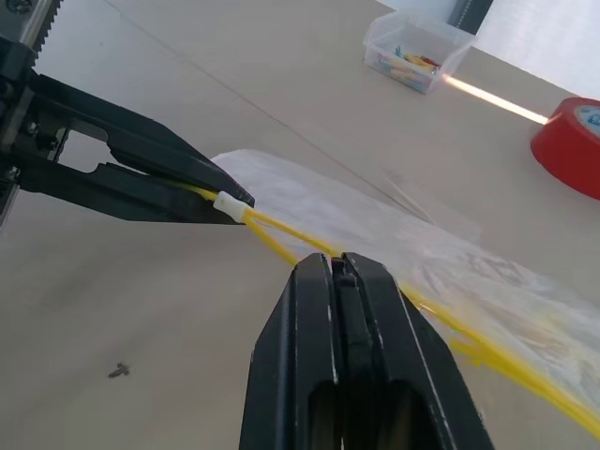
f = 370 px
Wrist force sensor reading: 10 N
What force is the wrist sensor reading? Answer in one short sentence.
The wrist force sensor reads 10 N.
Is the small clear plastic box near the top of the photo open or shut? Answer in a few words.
Open, with no lid on
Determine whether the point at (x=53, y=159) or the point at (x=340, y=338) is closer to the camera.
the point at (x=340, y=338)
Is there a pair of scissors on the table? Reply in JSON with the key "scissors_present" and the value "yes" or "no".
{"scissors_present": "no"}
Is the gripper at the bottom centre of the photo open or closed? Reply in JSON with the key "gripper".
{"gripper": "closed"}
